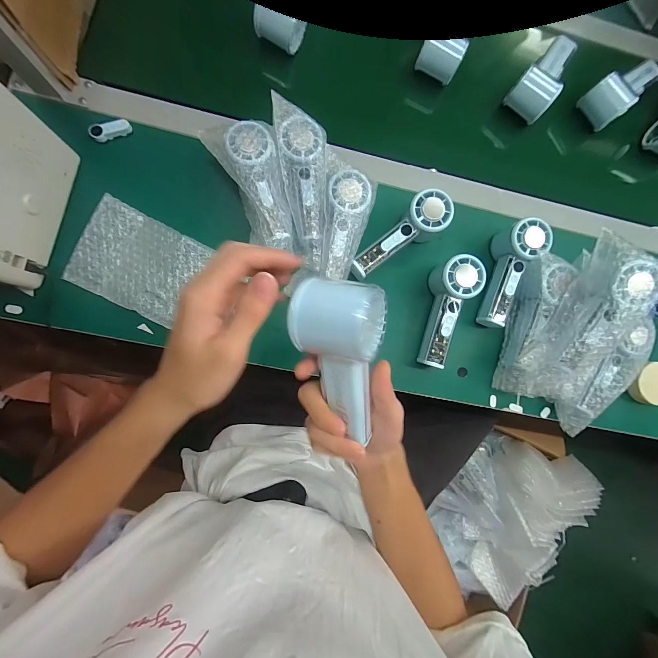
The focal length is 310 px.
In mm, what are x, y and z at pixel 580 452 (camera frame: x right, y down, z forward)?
(1232, 607, 1515)

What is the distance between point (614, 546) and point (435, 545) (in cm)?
168.3

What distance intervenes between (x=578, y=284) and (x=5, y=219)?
67.3cm

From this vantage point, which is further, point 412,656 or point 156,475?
point 156,475

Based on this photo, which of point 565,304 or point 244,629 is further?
point 565,304

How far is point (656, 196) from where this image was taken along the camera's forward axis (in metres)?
0.65

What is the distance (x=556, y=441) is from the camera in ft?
2.66

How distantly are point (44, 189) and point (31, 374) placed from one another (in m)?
0.58

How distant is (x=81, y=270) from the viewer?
0.40m

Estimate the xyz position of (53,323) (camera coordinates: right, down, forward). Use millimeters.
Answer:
(-356, -7, 399)

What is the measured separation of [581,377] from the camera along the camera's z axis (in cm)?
41.4

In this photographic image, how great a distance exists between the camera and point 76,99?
416mm

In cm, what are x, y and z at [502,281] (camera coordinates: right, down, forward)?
(24.4, -6.6, 43.4)

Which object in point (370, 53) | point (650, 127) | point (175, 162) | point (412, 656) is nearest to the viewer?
point (412, 656)

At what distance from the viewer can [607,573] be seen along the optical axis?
1.31 metres

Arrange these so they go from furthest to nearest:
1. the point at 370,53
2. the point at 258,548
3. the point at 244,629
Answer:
1. the point at 370,53
2. the point at 258,548
3. the point at 244,629

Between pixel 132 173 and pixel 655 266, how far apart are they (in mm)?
679

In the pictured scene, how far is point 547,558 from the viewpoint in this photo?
744 millimetres

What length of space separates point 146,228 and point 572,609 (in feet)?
6.87

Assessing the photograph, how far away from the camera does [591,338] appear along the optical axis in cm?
36.9

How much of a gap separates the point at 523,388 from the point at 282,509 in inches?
13.81

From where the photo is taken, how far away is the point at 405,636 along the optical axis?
9.47 inches

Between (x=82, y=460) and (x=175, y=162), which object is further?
(x=175, y=162)
